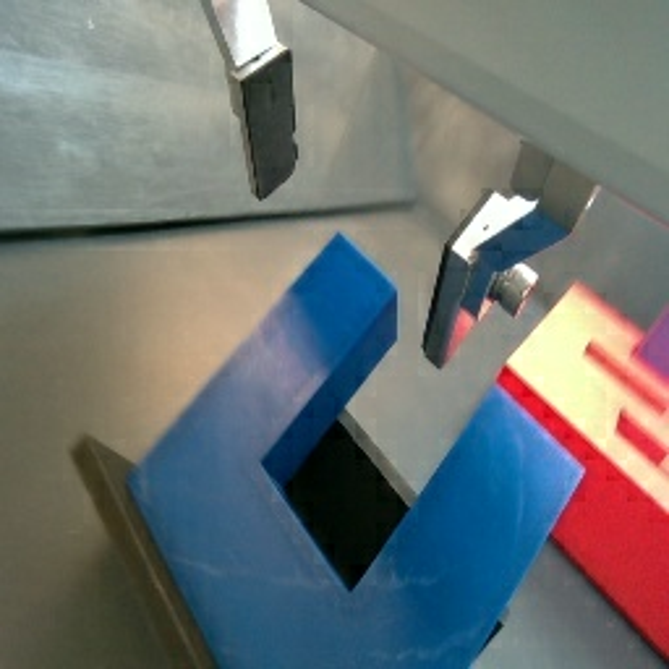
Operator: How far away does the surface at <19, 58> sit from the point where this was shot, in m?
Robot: Depth: 0.236 m.
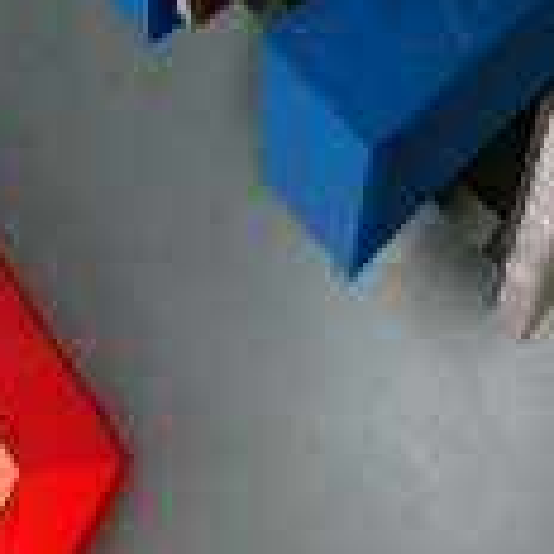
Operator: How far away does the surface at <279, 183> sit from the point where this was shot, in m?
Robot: Depth: 0.163 m.
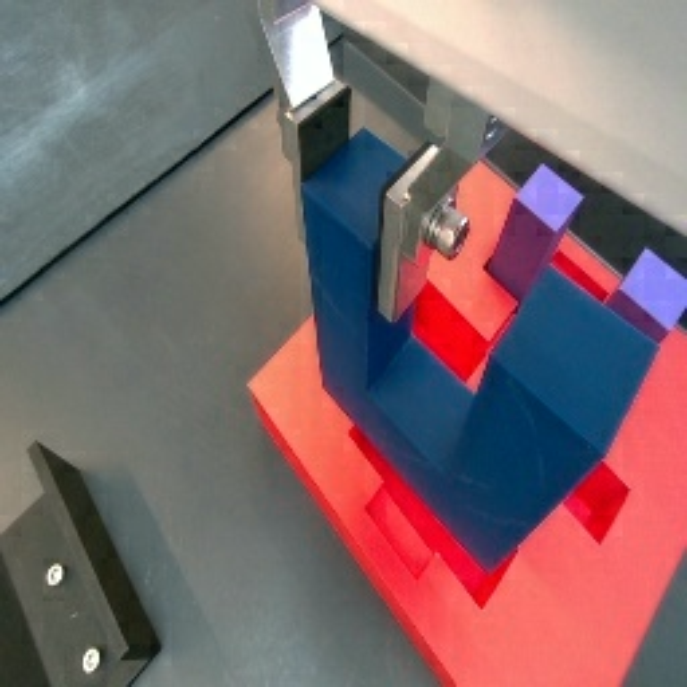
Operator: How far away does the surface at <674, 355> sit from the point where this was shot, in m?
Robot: Depth: 0.273 m.
